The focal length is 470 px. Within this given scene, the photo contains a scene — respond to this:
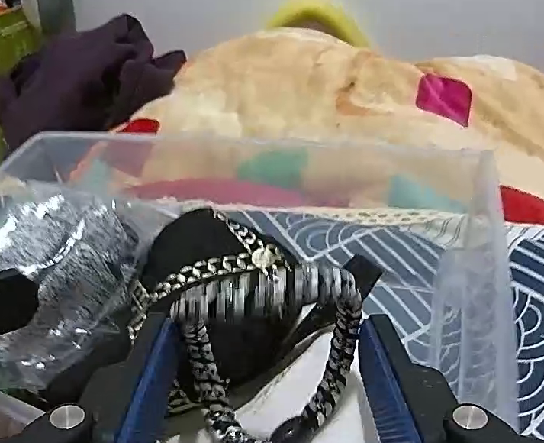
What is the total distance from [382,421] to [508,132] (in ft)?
2.091

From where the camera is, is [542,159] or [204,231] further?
[542,159]

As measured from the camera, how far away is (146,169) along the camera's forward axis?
253 millimetres

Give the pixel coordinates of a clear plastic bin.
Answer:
(487,303)

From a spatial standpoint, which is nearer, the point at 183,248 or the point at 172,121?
the point at 183,248

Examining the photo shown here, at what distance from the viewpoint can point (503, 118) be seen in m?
0.630

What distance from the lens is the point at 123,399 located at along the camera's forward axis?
83mm

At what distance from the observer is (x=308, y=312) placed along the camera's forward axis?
14.7 cm

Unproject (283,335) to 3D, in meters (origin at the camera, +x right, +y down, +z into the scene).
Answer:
(0.004, 0.035, 0.142)

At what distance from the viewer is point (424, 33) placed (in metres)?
1.363

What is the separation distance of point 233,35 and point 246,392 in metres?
1.563

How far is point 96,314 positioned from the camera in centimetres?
15.4

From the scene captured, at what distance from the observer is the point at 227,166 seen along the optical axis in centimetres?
24.0

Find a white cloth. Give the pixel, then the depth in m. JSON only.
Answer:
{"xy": [315, 441], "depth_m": 0.116}

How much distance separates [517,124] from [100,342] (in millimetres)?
665

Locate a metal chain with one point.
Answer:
(212, 267)

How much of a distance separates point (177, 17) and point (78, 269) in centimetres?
158.6

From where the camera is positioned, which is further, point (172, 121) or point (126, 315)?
point (172, 121)

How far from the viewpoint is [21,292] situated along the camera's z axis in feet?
0.407

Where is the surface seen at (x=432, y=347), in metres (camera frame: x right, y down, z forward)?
(0.075, 0.059, 0.206)

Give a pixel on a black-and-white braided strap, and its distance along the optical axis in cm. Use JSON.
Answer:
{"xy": [271, 303], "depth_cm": 12.8}
